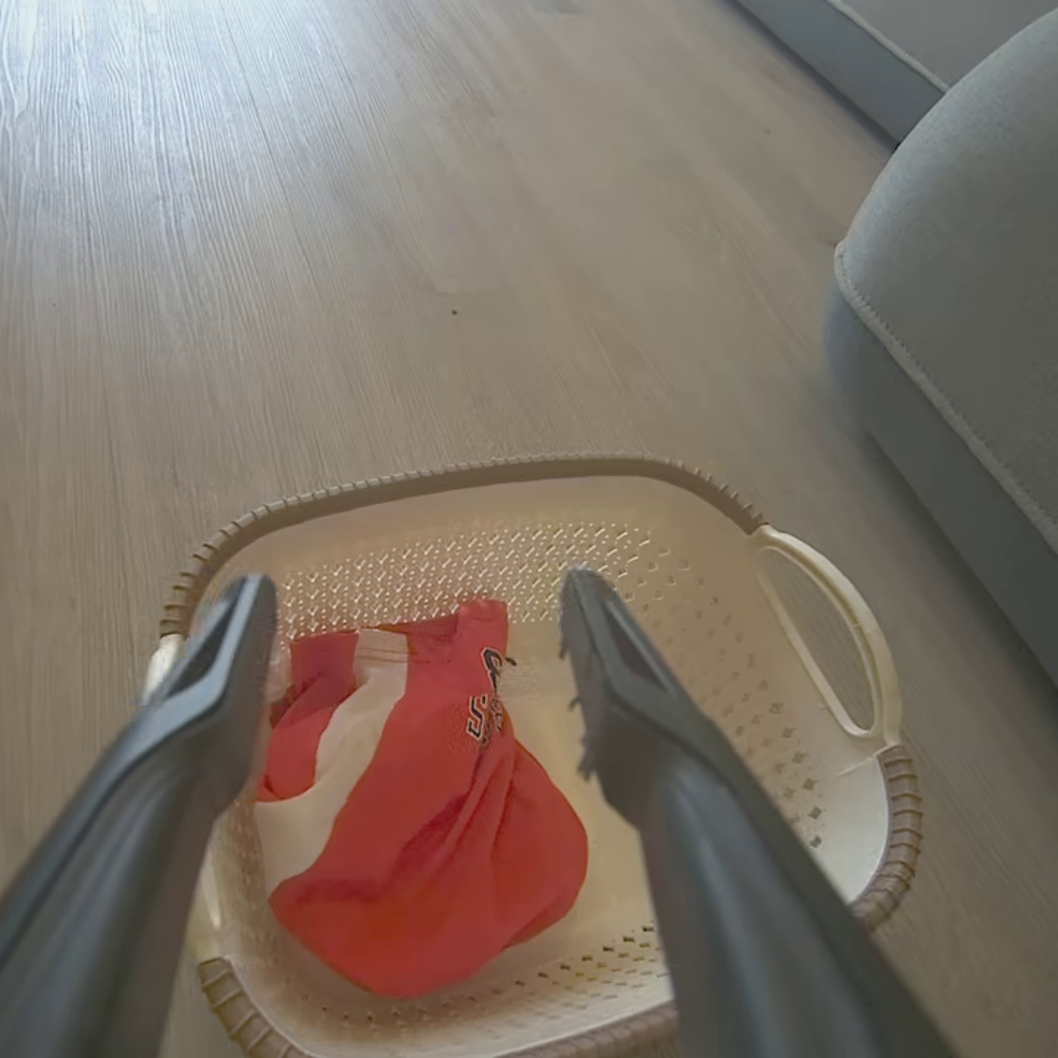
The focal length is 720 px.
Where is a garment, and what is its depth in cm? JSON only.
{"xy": [422, 835], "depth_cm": 33.5}
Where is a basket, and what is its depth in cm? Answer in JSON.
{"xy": [382, 548], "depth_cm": 37.2}
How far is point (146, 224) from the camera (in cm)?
66.6
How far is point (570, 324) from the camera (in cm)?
67.5
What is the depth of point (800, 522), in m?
0.58
